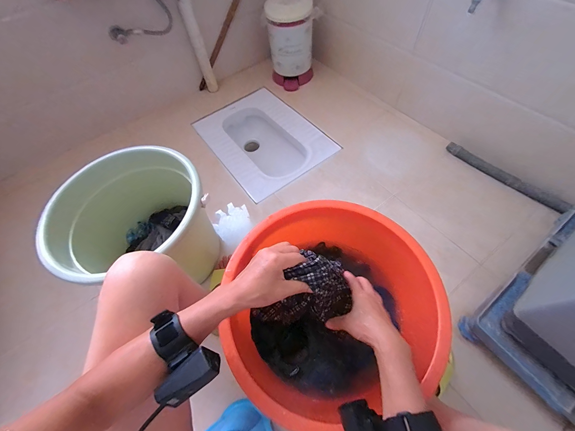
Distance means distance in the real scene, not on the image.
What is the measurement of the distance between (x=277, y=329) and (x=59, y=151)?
1.330 meters

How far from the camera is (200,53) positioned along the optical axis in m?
1.201

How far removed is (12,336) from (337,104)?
1510 millimetres

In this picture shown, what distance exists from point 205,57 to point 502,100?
1.245m

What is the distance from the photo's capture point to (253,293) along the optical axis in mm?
310

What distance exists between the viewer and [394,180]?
97.2 cm

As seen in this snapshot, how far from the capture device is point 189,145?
1.121 m

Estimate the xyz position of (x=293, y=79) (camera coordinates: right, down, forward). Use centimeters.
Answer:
(3.2, -71.2, 130.8)

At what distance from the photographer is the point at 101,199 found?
67.7cm

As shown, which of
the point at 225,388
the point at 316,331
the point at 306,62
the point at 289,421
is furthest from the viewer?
the point at 306,62

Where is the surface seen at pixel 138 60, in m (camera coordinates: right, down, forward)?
(-0.656, -0.681, 1.102)

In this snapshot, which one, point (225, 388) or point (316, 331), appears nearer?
point (316, 331)

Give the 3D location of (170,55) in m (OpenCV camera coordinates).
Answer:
(-0.539, -0.736, 1.154)

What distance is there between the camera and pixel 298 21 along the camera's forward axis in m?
1.061

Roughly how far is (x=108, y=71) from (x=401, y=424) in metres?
1.457

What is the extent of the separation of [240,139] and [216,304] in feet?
3.685

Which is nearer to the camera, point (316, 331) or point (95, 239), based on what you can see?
point (316, 331)

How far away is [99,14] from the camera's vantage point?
2.964 feet

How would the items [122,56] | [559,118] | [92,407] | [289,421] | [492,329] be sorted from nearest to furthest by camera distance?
[92,407]
[289,421]
[492,329]
[559,118]
[122,56]

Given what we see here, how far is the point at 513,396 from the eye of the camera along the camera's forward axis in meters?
0.594

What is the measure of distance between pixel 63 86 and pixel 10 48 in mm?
174

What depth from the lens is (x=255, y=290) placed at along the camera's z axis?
0.310m

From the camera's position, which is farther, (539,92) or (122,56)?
(122,56)
